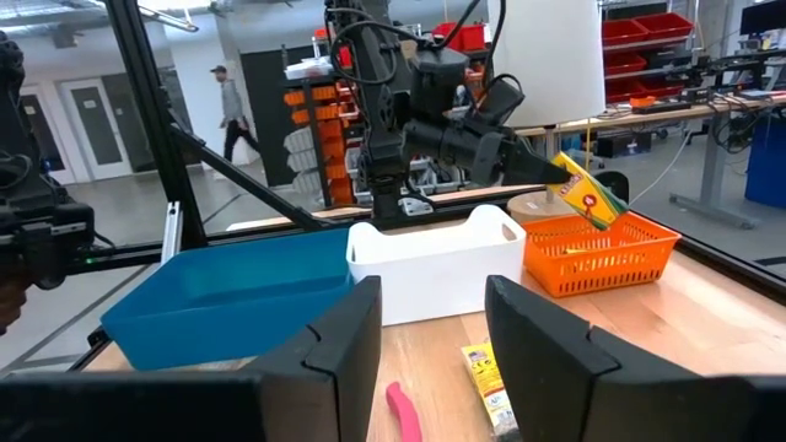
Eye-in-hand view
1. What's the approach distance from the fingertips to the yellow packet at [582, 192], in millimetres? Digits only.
345
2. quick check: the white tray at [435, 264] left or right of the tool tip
right
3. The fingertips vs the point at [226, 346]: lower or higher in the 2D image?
higher
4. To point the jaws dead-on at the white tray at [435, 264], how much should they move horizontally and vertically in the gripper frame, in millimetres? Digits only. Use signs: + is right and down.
(+30, +130)
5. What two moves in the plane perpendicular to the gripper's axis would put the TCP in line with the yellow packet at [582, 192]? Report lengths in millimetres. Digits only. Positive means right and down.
(+205, +73)
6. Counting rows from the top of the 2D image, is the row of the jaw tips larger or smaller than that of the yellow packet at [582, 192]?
larger
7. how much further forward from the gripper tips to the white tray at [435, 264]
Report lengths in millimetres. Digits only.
274
